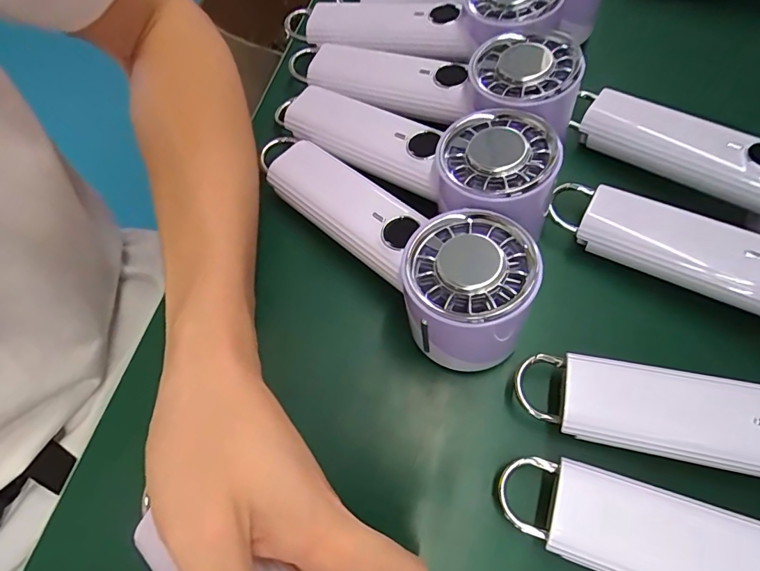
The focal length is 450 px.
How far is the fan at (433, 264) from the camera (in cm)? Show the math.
Edges: (261, 165), (542, 272)
True size ≈ 17.3 cm
Size in the image = √((542 − 261)² + (272 − 165)²) = 301 px
Distance from the camera = focal length × true size ÷ size in the image = 450 × 17.3 ÷ 301 = 25.9 cm
